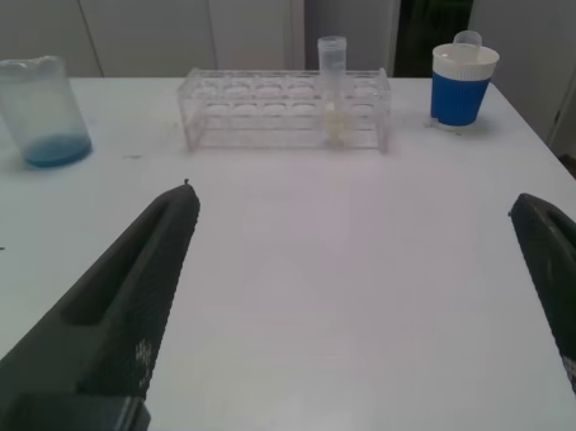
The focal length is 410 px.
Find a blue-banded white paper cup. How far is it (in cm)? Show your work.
Location: (466, 60)
Opposite edges: (432, 70), (485, 90)
Size in pixels = √((485 - 432)² + (90 - 70)²) = 57 px
True size ≈ 6.8 cm
Depth = focal length · true size / size in pixels = 410 · 6.8 / 57 = 48.9 cm
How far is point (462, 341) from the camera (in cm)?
28.9
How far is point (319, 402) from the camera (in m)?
0.26
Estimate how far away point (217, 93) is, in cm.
49.2
